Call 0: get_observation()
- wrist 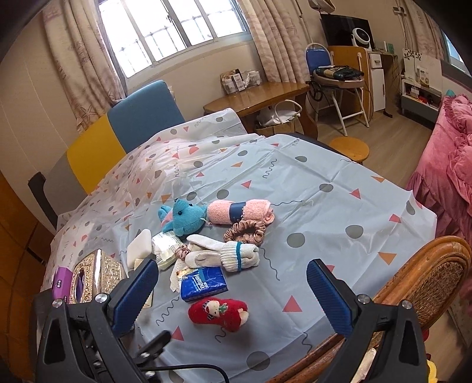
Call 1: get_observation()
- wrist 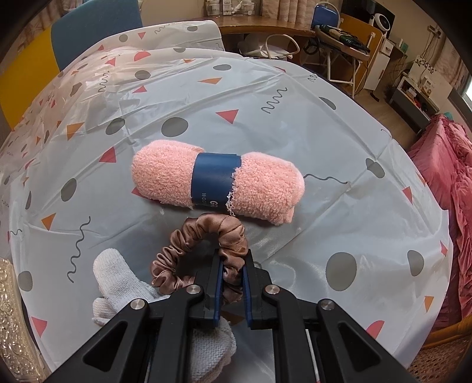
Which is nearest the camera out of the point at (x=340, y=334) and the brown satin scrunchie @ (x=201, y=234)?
It's the point at (x=340, y=334).
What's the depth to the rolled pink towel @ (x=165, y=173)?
Looks like 112 mm.
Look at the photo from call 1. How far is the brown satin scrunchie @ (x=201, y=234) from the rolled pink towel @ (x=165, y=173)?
About 46 mm apart.
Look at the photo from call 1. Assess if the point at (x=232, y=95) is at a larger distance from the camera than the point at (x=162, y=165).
yep
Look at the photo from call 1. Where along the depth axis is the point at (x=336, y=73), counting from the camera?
Looks like 1089 mm.
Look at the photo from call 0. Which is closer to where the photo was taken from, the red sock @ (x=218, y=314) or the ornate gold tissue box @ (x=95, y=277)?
The red sock.
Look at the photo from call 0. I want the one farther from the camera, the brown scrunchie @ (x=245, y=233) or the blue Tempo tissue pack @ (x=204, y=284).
The brown scrunchie, I'd say.
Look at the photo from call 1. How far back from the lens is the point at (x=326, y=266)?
122 mm, roughly.
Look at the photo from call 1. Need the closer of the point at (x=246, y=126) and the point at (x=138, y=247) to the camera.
the point at (x=138, y=247)
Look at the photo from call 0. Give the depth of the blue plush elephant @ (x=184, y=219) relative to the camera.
Estimated at 345 mm.
